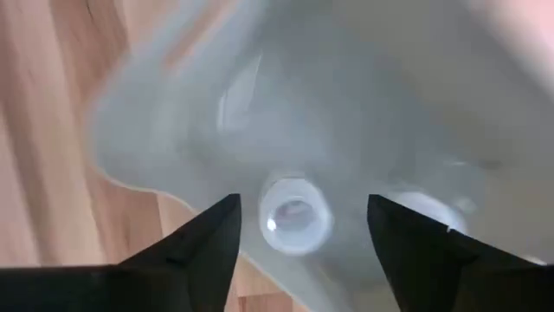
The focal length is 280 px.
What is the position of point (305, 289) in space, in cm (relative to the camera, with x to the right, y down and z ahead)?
(1.8, 9.5, 20.1)

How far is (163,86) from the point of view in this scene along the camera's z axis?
0.606 ft

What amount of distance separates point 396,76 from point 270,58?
0.08 m

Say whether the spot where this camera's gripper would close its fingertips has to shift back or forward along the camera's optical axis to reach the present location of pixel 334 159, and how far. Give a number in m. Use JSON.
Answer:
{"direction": "forward", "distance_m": 0.072}

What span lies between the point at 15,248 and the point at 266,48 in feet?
0.73

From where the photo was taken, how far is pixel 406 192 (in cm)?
18.2

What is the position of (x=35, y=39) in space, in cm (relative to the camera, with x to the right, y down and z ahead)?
(-16.0, -7.7, 18.0)

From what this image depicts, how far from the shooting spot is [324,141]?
0.592 feet

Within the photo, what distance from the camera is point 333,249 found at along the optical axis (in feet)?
0.62

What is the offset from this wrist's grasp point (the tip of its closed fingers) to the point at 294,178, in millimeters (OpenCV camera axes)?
(-2, -5, 75)

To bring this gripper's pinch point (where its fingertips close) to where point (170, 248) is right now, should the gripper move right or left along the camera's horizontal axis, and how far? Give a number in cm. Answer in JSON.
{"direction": "left", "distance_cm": 3.6}

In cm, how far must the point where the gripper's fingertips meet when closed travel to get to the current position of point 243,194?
8.6

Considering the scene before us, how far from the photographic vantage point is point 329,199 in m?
0.18

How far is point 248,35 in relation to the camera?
170 mm

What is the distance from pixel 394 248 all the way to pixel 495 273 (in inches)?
1.38

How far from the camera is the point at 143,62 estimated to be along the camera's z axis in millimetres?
183

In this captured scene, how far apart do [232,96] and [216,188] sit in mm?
62

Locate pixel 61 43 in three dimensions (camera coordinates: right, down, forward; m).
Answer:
(-0.144, -0.074, 0.181)

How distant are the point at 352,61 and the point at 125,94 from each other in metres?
0.15

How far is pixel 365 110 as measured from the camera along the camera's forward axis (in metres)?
0.18

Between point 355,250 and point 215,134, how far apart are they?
0.395ft

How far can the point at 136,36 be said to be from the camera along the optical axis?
0.593 feet
